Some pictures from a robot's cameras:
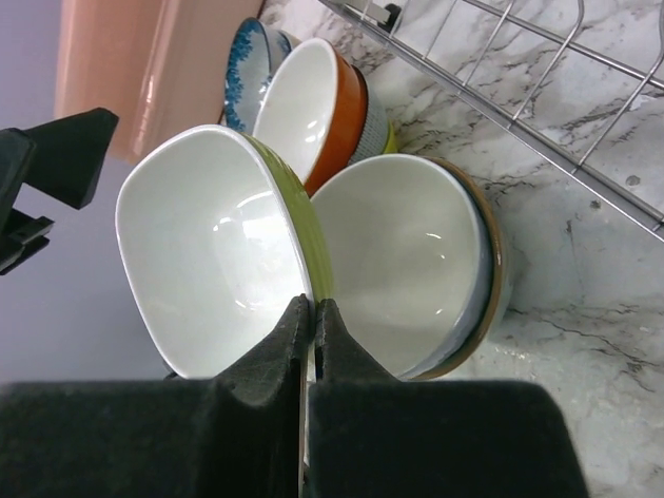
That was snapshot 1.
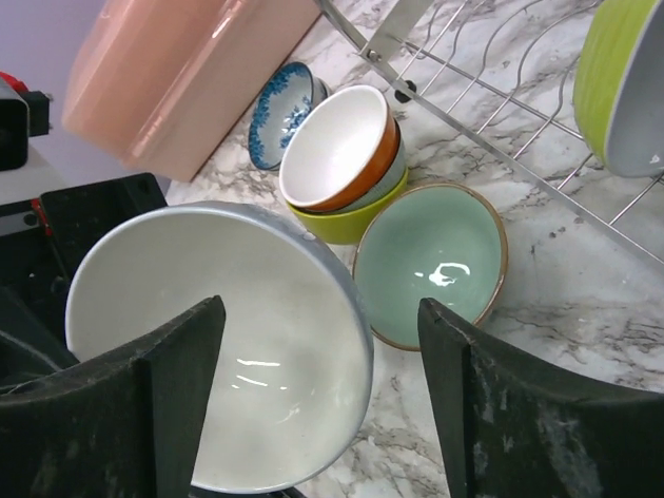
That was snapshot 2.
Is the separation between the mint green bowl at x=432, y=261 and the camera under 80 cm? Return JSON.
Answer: {"estimate": true}
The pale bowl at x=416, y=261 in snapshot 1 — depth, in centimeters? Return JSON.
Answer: {"estimate_cm": 23.3}
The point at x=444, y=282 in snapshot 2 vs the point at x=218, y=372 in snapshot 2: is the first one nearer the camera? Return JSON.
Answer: {"estimate": false}
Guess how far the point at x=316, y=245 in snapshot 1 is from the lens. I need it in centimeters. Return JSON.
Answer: {"estimate_cm": 15.6}
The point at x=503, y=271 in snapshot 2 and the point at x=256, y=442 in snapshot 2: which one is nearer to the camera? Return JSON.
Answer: {"estimate": "point at x=256, y=442 in snapshot 2"}
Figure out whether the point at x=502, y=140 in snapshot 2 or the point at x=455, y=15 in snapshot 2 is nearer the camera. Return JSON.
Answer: {"estimate": "point at x=502, y=140 in snapshot 2"}
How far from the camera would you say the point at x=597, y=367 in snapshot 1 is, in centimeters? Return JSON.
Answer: {"estimate_cm": 19.9}
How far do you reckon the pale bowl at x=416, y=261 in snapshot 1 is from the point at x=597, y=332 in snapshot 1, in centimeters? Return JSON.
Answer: {"estimate_cm": 9.5}
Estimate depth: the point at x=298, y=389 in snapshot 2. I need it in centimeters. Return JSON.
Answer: {"estimate_cm": 17.1}
